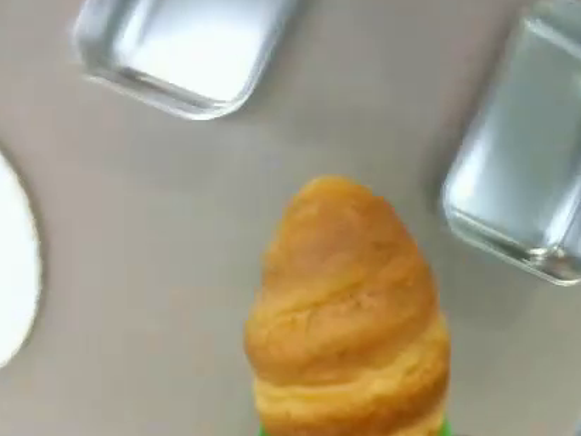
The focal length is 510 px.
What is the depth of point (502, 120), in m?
0.352
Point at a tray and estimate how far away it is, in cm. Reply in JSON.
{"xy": [181, 23], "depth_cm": 32.5}
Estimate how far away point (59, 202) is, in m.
0.356
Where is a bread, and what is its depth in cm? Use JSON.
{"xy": [347, 337], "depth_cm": 9.8}
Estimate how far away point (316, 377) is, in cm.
10.1
